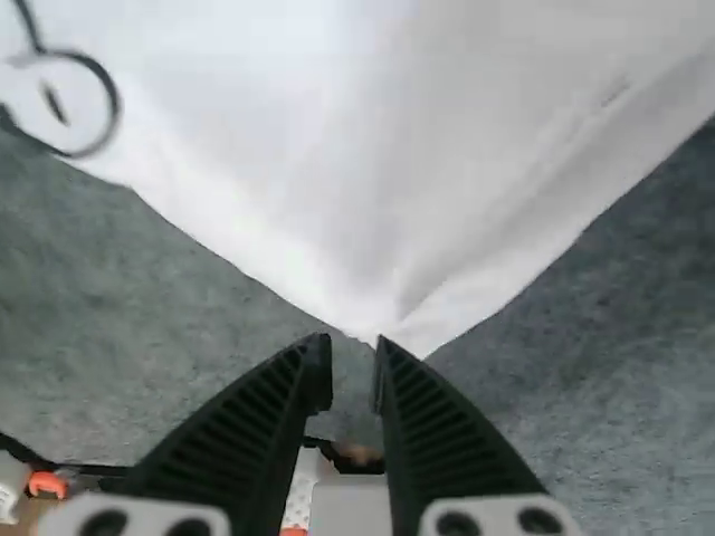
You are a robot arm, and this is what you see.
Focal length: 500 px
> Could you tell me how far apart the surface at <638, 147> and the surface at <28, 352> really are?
0.244 m.
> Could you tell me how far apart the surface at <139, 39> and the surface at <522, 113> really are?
0.107 m.
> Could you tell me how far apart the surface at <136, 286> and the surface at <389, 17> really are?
0.130 m.
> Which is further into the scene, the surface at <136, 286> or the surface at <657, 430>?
The surface at <657, 430>.
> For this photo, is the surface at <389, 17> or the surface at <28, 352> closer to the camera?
The surface at <389, 17>.
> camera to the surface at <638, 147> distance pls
0.149 m.
